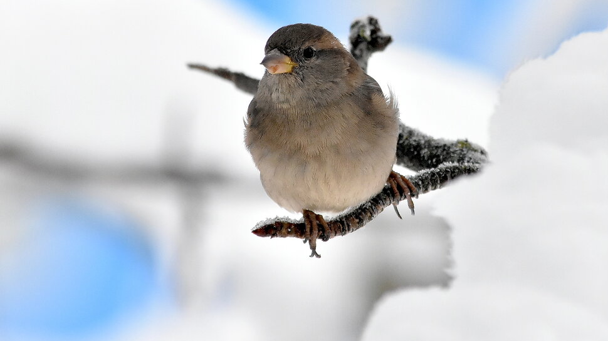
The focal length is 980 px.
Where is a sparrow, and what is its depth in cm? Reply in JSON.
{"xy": [322, 128], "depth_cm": 40.6}
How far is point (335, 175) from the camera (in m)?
0.396
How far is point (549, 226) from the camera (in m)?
0.233
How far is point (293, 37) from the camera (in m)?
0.399
